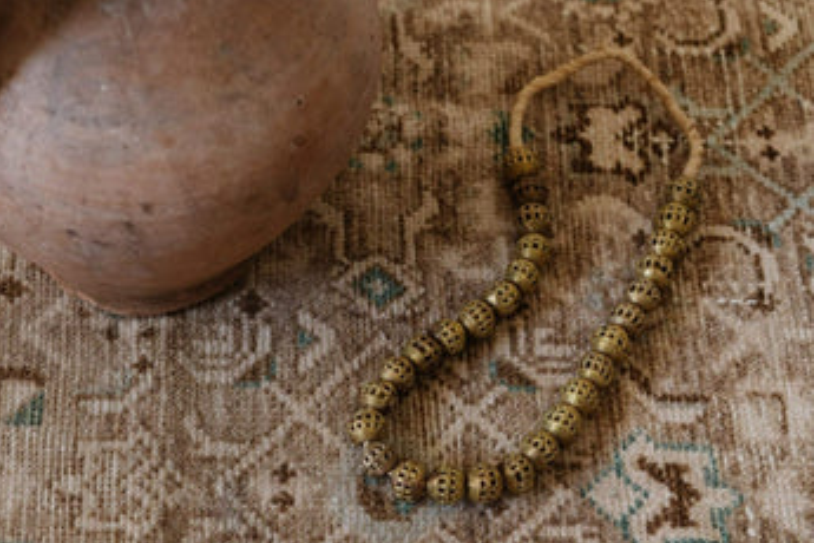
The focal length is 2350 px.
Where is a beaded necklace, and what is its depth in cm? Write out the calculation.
Pixel: (515, 298)
Endpoints: (411, 501), (671, 95)
Span in pixels = sqrt((671 - 411)^2 + (501 - 95)^2) = 482 px
Physical span: about 26.0 cm
Depth = focal length * physical span / span in pixels = 2350 * 26.0 / 482 = 126.8 cm
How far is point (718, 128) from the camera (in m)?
1.358
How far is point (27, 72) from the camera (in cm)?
109.9
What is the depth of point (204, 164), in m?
1.107
